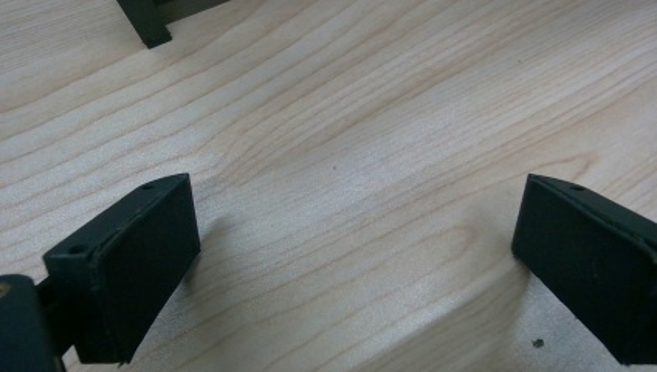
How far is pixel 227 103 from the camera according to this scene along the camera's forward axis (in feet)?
0.383

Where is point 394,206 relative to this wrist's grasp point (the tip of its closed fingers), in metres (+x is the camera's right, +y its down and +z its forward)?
(0.010, 0.000, -0.011)

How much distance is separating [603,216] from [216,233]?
0.091m

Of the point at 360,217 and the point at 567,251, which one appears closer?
the point at 567,251

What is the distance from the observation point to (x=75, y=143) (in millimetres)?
110

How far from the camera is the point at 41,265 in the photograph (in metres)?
0.093

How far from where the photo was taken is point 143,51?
12.6 cm

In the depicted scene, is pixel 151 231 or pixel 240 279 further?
pixel 240 279

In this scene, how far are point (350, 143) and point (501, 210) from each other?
0.166 ft

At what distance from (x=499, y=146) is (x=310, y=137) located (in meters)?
0.063

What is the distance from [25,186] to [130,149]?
0.032 metres

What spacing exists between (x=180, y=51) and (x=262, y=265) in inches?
3.48

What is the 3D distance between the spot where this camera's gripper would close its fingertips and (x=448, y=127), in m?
0.040

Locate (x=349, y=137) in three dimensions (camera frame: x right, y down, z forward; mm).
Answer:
(7, -16, 111)

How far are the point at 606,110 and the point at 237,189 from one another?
12.9 cm

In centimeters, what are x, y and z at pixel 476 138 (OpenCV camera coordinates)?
(5.0, -1.6, 11.1)

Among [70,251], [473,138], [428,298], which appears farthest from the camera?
[473,138]

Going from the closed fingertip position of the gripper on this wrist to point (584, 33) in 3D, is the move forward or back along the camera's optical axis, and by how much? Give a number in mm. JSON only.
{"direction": "forward", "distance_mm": 19}

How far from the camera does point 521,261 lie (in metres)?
0.095

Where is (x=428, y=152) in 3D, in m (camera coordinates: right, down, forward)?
(0.033, -0.011, 0.109)

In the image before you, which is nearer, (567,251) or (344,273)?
(567,251)

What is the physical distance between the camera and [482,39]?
130mm

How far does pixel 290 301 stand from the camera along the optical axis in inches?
3.54

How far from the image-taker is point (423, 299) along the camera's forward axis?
0.296 feet

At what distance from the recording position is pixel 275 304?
0.294 feet

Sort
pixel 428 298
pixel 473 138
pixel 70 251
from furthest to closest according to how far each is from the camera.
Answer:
pixel 473 138 > pixel 428 298 > pixel 70 251

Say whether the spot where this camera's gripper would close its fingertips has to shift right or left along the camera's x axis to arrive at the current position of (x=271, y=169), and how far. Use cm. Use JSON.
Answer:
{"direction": "left", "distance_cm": 2.8}
